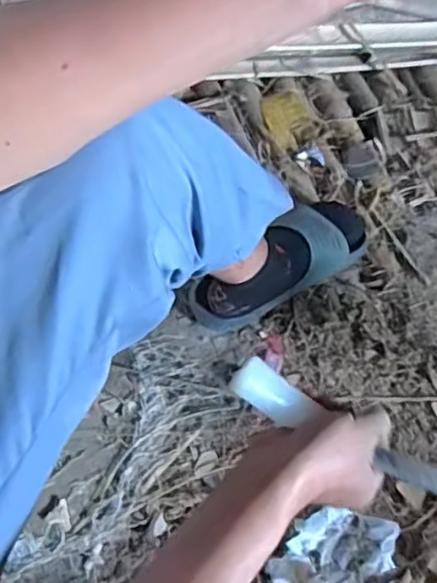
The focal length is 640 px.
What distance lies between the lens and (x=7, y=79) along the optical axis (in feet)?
1.045

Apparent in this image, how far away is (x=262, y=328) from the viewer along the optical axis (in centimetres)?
90.1

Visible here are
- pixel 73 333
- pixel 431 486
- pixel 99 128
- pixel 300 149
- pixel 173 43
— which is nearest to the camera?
pixel 173 43

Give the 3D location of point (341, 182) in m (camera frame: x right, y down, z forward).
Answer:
(0.194, -0.171, 1.011)

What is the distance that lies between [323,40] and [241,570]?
930 millimetres

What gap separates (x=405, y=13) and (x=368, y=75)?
0.380 feet

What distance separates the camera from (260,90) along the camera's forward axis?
1.081 meters

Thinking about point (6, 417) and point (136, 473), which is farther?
point (136, 473)

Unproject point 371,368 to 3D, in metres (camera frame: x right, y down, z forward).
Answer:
(0.213, 0.108, 0.883)

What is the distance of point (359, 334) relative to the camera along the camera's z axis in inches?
35.74

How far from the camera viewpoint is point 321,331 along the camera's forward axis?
90.5cm

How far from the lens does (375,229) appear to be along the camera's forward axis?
3.212ft

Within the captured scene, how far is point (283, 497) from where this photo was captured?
419mm

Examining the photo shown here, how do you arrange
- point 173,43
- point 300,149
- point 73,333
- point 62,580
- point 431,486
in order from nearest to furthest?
1. point 173,43
2. point 73,333
3. point 431,486
4. point 62,580
5. point 300,149

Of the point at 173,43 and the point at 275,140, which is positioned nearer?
the point at 173,43

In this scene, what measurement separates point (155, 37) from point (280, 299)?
632 millimetres

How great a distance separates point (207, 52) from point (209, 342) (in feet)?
1.955

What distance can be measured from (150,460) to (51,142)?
0.533 m

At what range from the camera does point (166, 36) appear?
31.1cm

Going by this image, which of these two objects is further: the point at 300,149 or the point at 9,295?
the point at 300,149

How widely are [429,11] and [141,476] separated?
2.996 feet

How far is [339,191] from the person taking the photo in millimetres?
1008

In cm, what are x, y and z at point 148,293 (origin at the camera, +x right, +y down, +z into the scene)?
(-4.4, 0.2, 40.3)
